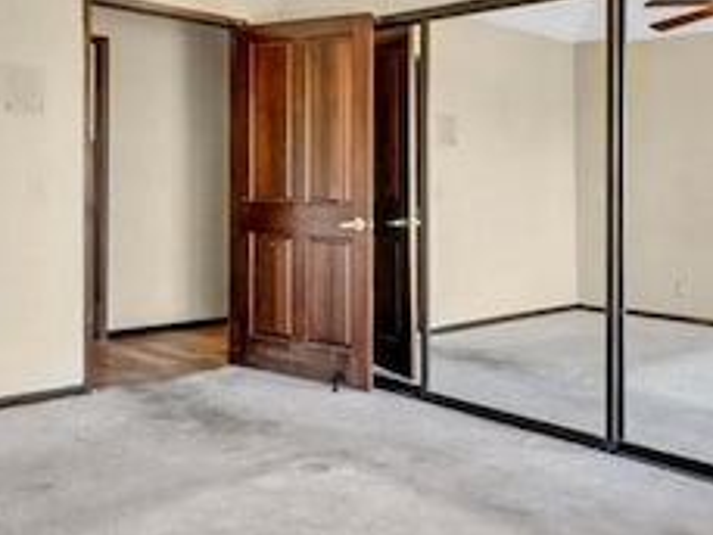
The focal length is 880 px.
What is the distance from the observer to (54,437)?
420 centimetres

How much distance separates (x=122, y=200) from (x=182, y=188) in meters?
0.53

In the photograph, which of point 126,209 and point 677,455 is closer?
point 677,455

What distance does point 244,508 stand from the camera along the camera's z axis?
10.8 feet

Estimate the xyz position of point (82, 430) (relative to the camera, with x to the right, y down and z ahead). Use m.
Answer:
(-1.28, 0.75, 4.30)

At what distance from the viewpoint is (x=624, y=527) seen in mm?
3160

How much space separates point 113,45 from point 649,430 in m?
4.69

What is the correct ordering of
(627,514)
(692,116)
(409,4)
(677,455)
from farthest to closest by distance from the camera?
(692,116), (409,4), (677,455), (627,514)

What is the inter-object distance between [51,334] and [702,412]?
11.3ft

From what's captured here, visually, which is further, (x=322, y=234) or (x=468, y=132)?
(x=468, y=132)

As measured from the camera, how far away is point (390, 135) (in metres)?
5.30

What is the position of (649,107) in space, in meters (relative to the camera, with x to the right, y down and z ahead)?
(2.33, -1.29, 6.87)

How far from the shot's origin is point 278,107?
5406 mm

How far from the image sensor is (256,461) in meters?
3.83

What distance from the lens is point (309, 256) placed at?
529cm

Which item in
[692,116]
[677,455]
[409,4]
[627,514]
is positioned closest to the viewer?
[627,514]

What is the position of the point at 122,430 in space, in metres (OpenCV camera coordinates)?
(-1.10, 0.75, 4.31)

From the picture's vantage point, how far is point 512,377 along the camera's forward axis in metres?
5.33

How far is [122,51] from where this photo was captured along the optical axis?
21.8ft

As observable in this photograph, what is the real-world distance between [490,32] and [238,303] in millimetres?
2922

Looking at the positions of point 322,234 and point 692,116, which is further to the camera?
point 692,116

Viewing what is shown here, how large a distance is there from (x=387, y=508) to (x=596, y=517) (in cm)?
74

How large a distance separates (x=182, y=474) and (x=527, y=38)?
4.76 metres
